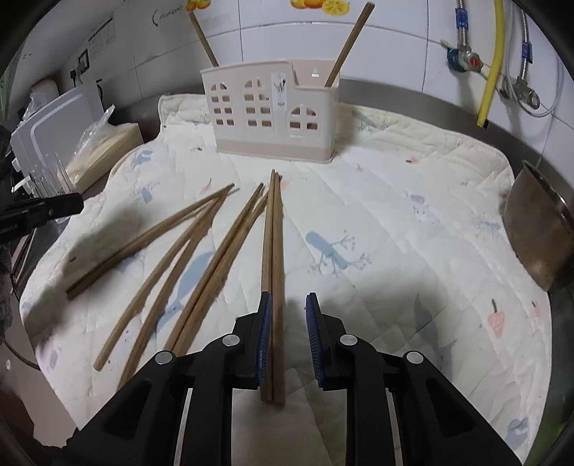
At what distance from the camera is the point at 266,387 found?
11.2 cm

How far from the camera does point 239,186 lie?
0.840ft

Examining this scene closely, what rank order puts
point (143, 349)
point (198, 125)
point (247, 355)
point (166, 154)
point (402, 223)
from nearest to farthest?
point (247, 355)
point (143, 349)
point (402, 223)
point (166, 154)
point (198, 125)

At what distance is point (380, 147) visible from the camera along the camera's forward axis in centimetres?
31.1

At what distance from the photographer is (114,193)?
276mm

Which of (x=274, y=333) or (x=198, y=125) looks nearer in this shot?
(x=274, y=333)

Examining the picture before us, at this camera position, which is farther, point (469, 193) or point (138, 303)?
point (469, 193)

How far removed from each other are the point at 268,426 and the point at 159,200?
0.894ft

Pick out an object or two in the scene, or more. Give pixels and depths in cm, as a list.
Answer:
- utensil holder (269, 115): 25.3 cm
- cream quilted cloth (395, 222): 20.4 cm

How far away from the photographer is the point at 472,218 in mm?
206

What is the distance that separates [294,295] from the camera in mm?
157

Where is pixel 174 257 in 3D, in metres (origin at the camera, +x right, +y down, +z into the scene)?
(-0.103, 0.013, 0.185)

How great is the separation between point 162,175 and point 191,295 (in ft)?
0.778

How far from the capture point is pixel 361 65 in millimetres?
265

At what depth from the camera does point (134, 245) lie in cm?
19.5

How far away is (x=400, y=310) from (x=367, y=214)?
0.352 feet

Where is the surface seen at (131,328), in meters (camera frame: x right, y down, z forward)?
(-0.124, 0.068, 0.135)

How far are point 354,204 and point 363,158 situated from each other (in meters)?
0.118
